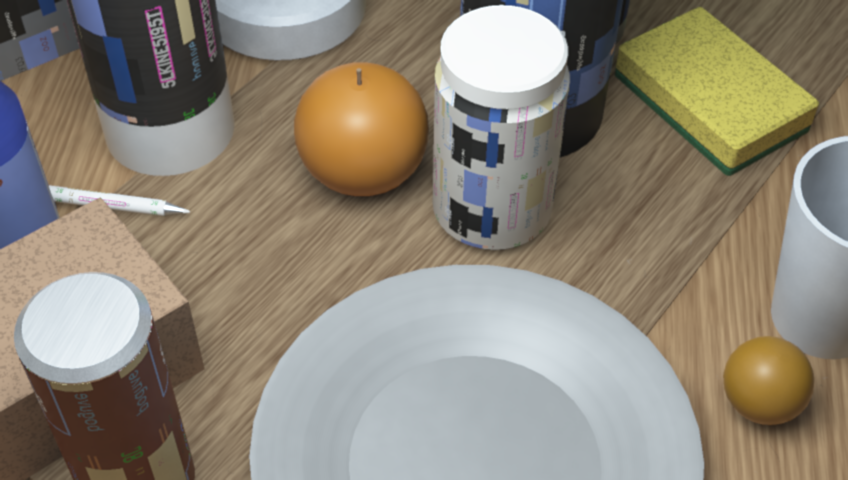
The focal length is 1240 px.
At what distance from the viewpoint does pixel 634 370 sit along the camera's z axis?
607mm

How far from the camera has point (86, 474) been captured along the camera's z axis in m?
0.526

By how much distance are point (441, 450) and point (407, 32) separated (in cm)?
30.4

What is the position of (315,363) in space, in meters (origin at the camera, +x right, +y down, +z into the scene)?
(-0.053, 0.061, 0.608)

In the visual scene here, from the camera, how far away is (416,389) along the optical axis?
0.614m

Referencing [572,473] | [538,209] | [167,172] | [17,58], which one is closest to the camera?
[572,473]

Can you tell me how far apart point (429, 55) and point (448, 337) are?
21.9cm

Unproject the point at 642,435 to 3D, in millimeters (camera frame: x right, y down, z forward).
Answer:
(104, 93, 589)

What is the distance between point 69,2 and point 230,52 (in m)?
0.158

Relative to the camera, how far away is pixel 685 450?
0.576m

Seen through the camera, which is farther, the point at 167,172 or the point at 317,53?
the point at 317,53

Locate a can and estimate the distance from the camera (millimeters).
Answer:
[103, 380], 470 millimeters

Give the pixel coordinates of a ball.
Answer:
[768,380]

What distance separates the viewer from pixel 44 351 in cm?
47.1

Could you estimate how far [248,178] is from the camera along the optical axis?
2.320 feet

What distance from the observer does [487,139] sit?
60.3 centimetres

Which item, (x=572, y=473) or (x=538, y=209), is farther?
(x=538, y=209)

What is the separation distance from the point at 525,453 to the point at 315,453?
0.329ft

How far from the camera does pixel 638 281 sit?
66.3 cm
